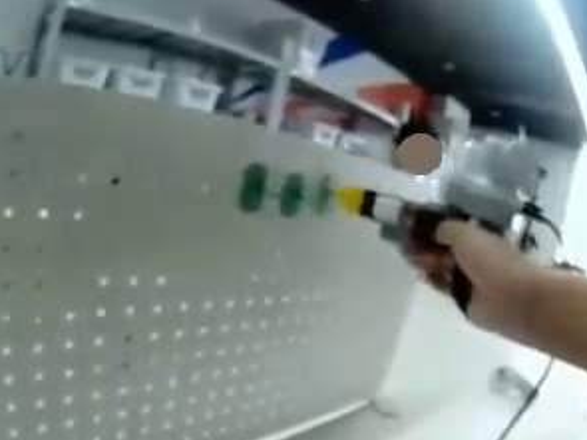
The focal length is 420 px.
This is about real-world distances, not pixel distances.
> Now find how far the point at (88,393) is from the point at (478,24).
Around 3.81 m
> Now find how far the point at (205,429) is from the point at (556,68).
Around 4.35 m
> Now find how far the point at (317,104) is from the point at (586,198).
Around 3.46 m
> what is distance of the point at (556,68) to the camera
Around 3.37 m
> Compute the depth of the point at (130,36) in camera coordinates.
Around 2.34 m
> Compare the point at (478,24) with the point at (586,198): which one is closer to the camera?
The point at (478,24)
> Out of the point at (317,104) and the point at (205,429), which is closer in?
The point at (205,429)
> distance from camera to the point at (88,393)?
Around 0.30 m
